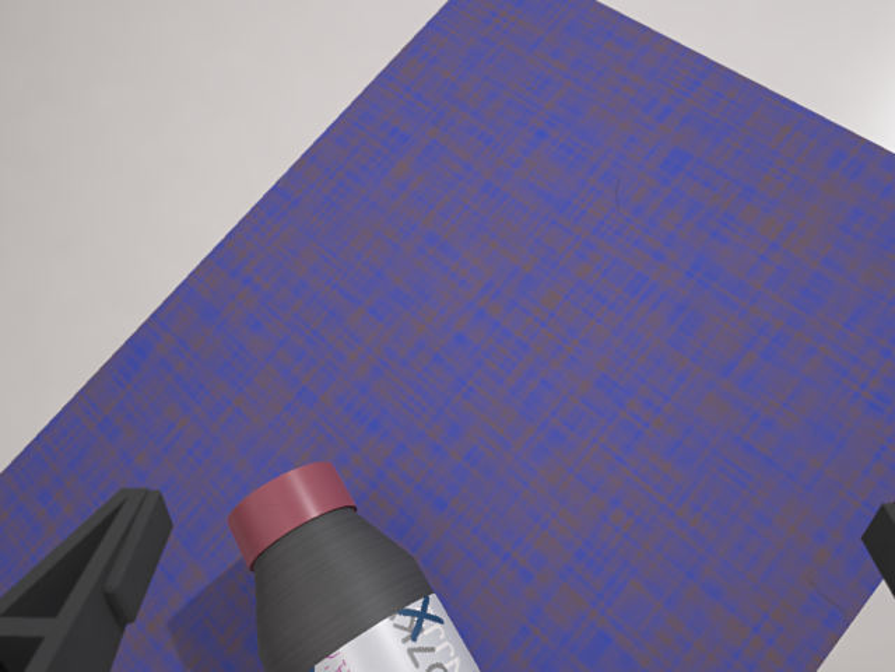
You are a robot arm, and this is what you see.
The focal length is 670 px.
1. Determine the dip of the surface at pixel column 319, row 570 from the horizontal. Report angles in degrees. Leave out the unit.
27
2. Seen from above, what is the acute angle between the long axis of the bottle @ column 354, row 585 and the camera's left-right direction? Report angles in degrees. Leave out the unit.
57
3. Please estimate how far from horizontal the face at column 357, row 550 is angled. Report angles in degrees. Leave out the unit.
51
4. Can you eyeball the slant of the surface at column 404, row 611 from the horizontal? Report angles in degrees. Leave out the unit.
52
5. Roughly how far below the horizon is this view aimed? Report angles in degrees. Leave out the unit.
69
